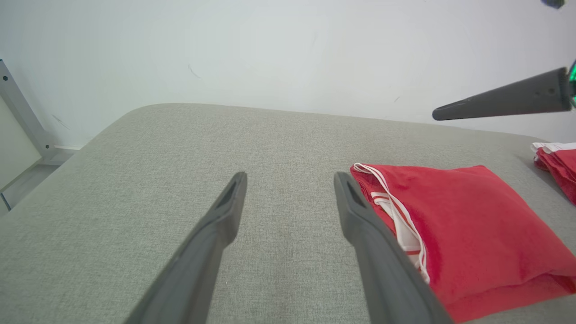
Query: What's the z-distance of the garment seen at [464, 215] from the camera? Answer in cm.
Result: 22.9
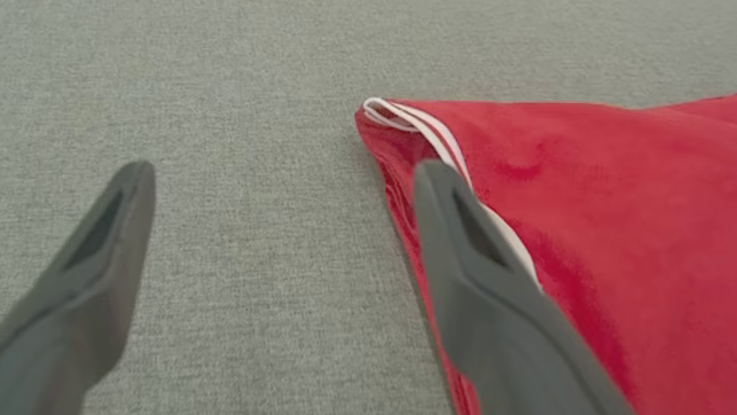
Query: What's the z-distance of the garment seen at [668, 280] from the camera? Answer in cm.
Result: 22.8
